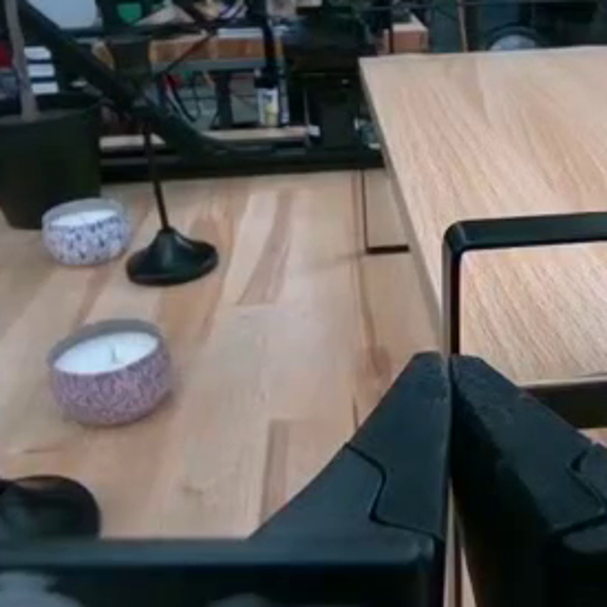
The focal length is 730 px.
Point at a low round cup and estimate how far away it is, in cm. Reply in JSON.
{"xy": [102, 398], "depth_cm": 36.6}
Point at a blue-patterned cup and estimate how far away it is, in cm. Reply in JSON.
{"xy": [82, 226], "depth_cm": 54.0}
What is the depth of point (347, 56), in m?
0.68
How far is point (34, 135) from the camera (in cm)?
58.1
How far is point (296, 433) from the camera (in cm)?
36.3
